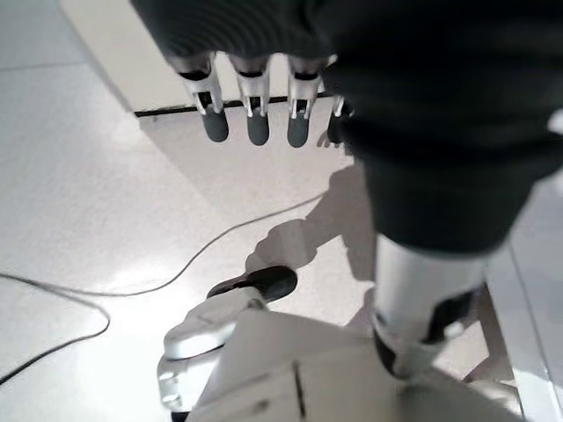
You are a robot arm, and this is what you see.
How far away does the spot at (326, 272) sit from the point where this was shot? Tell me briefly.
65.8 centimetres or so.
Where along the depth axis is the spot at (479, 377), counting from the camera? Answer in a sentence.
It's 63.6 centimetres away.
Guess how far the spot at (244, 252) is from the lens. Tell me briefly.
65.0 centimetres.
Estimate depth: the spot at (27, 65). Answer in a sentence.
The camera is 66.9 centimetres from the spot at (27, 65).
What's the camera's distance to the spot at (62, 106)? Tell me briefly.
Somewhere near 66.2 centimetres.
Is the spot at (33, 275) out past 40 centimetres from the camera?
Yes
If I drew a straight line from the spot at (33, 275) to the spot at (244, 252), how long would it be? Answer in a sentence.
I get 45.9 centimetres.
